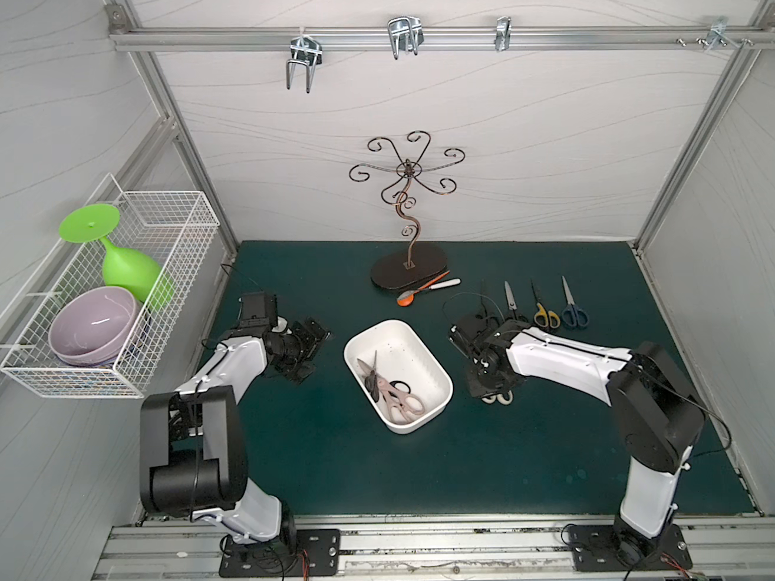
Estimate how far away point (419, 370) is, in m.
0.98
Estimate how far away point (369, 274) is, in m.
1.16
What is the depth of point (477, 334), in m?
0.75
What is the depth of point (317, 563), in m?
0.74
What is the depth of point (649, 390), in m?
0.56
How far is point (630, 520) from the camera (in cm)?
64.8
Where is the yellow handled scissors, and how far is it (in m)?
(544, 319), 1.076 m
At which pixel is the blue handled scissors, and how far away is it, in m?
(573, 315), 1.074 m
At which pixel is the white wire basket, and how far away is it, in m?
(98, 312), 0.624 m
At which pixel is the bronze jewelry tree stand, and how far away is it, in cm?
(415, 267), 116.5 cm
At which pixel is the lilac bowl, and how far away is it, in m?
(92, 324), 0.628 m
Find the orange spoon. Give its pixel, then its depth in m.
(405, 299), 1.112 m
